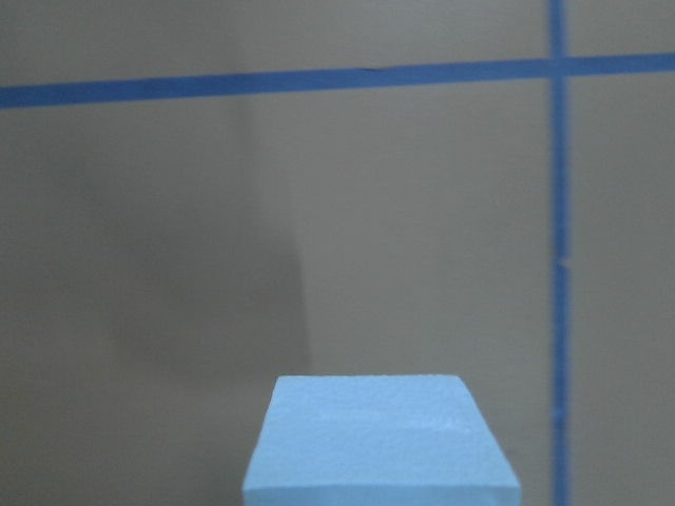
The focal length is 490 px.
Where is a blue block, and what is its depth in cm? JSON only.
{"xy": [380, 443], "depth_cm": 13.7}
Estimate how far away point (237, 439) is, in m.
0.250
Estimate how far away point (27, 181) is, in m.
0.229
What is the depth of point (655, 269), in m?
0.271
